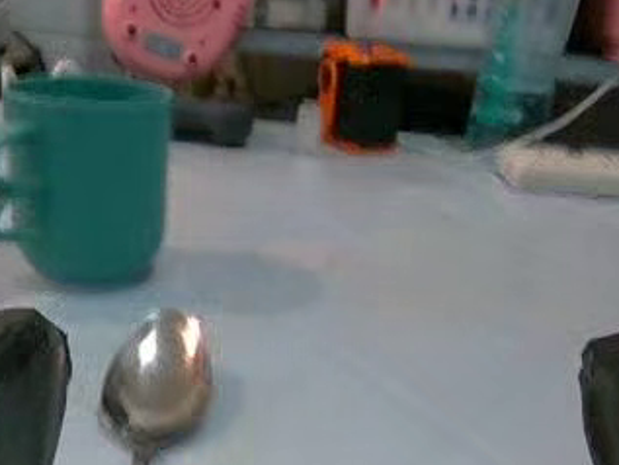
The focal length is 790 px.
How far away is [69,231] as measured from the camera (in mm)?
368

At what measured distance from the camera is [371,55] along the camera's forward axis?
704mm

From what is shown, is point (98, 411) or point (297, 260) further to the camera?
point (297, 260)

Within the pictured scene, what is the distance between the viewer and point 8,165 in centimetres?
35.3

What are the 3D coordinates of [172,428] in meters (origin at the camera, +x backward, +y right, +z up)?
(-0.272, -0.048, -0.069)

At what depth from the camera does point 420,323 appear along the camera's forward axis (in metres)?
0.391

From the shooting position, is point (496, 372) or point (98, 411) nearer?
point (98, 411)

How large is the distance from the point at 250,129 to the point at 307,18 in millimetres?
167

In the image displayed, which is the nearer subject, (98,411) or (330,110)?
(98,411)

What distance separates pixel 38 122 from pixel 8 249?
0.350ft

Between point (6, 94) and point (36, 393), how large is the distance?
30.2cm

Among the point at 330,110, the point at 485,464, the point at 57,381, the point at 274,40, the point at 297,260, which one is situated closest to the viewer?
the point at 57,381

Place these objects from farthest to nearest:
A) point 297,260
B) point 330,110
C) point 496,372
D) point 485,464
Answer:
point 330,110, point 297,260, point 496,372, point 485,464

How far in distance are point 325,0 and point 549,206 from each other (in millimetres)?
329

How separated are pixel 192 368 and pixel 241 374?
4.1 centimetres

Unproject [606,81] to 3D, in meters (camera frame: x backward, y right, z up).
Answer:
(-0.794, 0.282, 0.142)

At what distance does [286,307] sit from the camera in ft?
1.285

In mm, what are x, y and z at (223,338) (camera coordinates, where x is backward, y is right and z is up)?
(-353, -39, -48)

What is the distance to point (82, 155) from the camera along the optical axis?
0.355 metres

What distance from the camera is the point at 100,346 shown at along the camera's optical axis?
0.332 meters

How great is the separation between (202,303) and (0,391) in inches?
12.38

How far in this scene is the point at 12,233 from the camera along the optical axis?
1.182 ft

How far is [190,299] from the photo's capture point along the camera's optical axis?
1.272ft
